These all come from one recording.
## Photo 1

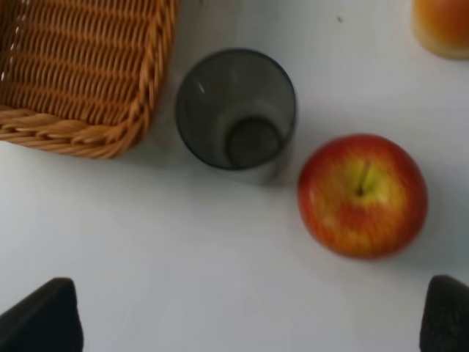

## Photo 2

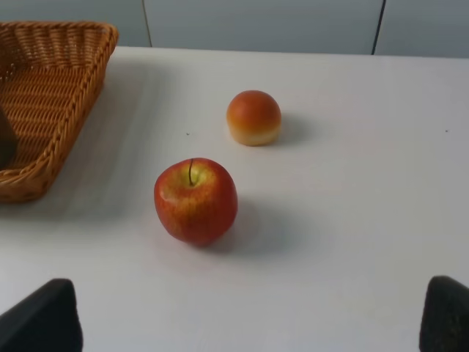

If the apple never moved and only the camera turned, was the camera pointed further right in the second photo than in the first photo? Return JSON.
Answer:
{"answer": "yes"}
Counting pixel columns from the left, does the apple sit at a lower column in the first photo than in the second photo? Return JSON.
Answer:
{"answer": "no"}
